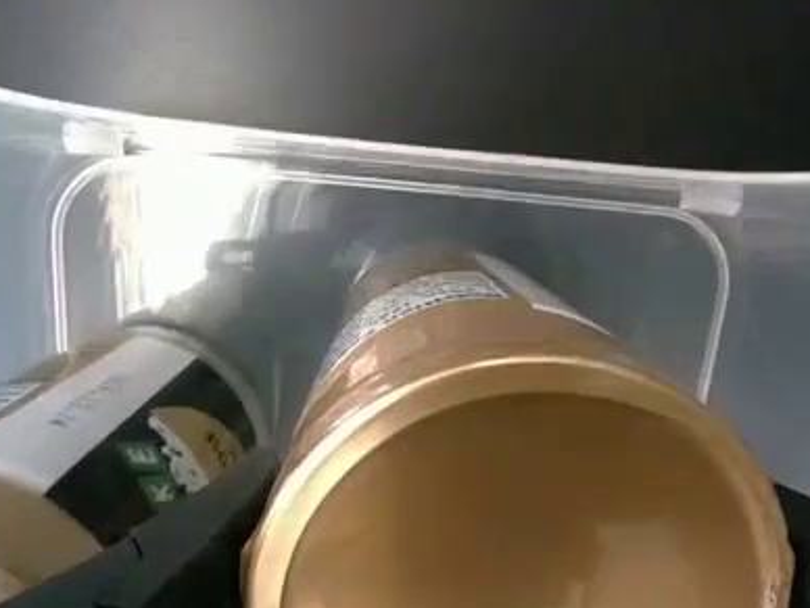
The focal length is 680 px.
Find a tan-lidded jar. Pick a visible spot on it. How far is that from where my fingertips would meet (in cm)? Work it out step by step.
Where the fingertips would meet: at (478, 485), depth ≈ 11.0 cm
Tan-lidded jar: at (518, 531), depth ≈ 7.5 cm
Ahead = object depth − fingertip depth = 7.5 − 11.0 = -3.5 cm
Right of the fingertips ≈ 0.1 cm
Down from the fingertips ≈ -0.1 cm
Distance = √(ahead² + right² + down²) = √((-3.5)² + 0.1² + (-0.1)²) = 3.5 cm
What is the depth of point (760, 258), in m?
0.176
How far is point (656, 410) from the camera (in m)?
0.069
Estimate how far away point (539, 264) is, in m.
0.174
